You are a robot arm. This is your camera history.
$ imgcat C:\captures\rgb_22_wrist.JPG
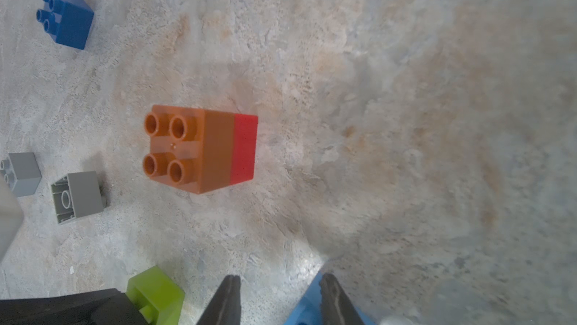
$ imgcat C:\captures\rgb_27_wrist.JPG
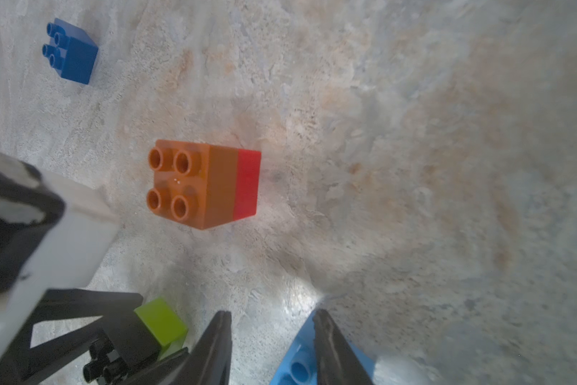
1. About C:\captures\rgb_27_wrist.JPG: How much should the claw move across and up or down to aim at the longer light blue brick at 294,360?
Right by 0.9cm and down by 1.5cm.
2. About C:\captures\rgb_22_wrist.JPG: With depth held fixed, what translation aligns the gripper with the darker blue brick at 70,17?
Left by 16.5cm and up by 8.4cm.
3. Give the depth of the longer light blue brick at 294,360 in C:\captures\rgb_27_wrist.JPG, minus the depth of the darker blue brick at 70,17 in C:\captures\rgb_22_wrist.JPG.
-9.6cm.
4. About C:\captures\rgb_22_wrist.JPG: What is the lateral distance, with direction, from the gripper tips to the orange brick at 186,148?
Left by 3.9cm.
